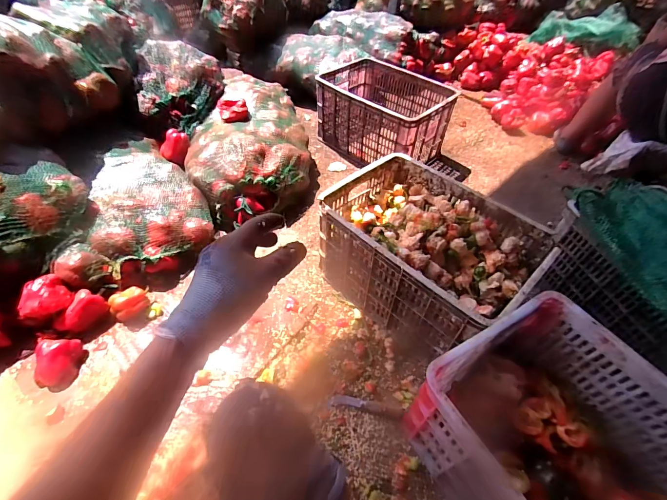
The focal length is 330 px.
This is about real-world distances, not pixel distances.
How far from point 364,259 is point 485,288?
0.303 meters

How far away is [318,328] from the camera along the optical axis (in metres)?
0.952

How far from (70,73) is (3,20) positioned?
0.193 metres

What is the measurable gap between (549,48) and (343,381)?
239.0cm

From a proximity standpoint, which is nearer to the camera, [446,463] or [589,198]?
[446,463]

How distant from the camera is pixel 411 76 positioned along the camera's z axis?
5.028ft

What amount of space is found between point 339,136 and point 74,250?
1.095m

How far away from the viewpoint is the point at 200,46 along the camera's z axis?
2163mm

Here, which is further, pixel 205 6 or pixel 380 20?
pixel 380 20

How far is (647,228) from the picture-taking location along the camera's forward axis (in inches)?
31.05

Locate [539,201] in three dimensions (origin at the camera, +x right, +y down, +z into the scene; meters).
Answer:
(0.829, -0.197, 1.329)

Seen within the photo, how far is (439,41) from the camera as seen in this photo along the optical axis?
2164 millimetres

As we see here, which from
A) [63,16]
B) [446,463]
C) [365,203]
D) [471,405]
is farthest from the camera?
[63,16]

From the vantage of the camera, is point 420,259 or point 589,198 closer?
point 420,259

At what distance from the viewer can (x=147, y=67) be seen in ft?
4.416

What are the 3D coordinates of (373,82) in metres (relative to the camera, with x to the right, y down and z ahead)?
(0.201, -0.848, 1.668)

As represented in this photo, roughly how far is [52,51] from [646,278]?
5.643 ft

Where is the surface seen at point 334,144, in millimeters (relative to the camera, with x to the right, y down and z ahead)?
(3, -506, 1575)

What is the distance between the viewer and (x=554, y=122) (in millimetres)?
1755

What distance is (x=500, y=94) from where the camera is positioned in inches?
77.96

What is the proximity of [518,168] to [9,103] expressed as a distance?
73.30 inches

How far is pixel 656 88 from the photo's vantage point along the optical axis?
1.066m

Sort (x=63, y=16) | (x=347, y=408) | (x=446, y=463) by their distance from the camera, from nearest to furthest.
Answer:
(x=446, y=463) → (x=347, y=408) → (x=63, y=16)
